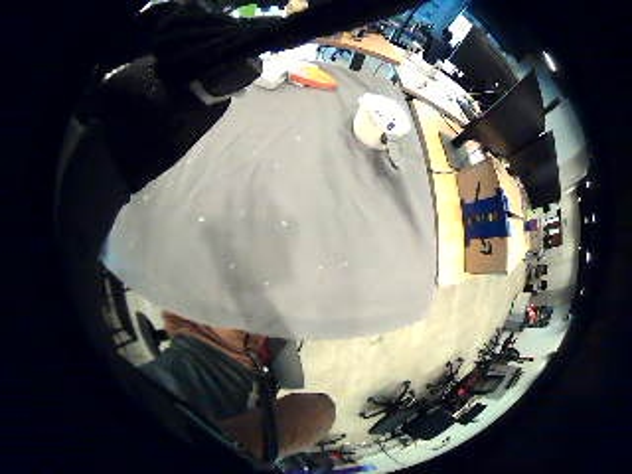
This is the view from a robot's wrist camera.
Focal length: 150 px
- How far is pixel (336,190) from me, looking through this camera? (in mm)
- 330 millimetres.
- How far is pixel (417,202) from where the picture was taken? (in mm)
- 362 millimetres.
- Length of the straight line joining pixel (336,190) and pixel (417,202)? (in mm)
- 228 millimetres.
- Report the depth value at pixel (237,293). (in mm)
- 246 millimetres.
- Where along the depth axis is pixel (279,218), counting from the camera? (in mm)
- 293 millimetres.
